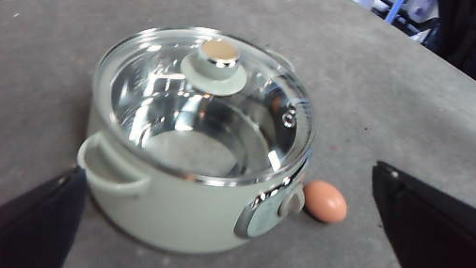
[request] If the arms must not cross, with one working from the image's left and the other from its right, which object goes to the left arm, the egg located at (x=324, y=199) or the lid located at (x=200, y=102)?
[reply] the lid
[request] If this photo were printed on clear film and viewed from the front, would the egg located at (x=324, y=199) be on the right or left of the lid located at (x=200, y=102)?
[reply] right
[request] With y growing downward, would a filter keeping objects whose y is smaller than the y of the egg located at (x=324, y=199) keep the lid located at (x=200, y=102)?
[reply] yes
